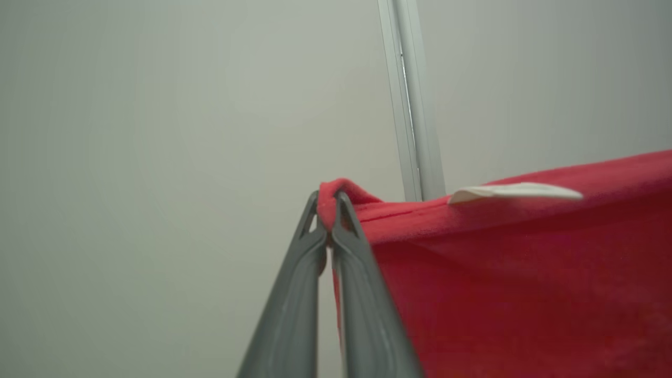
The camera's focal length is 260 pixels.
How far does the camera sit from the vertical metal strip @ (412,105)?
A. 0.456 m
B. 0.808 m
A. 0.456 m
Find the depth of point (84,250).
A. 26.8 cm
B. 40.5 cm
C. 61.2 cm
B. 40.5 cm
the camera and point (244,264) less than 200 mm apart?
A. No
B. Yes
A. No
